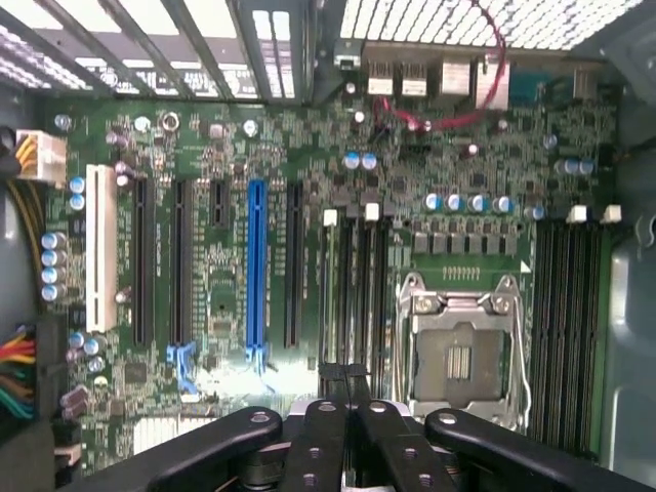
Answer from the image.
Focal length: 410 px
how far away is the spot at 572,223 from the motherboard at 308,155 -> 0.151 m
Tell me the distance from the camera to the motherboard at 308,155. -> 0.224 m
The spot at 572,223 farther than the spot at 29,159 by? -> 0.031 m
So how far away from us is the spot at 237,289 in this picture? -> 0.225 m
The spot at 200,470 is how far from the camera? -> 0.083 m
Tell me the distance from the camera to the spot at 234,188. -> 0.223 m
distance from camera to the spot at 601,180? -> 0.235 m
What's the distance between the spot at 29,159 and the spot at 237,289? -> 0.118 m
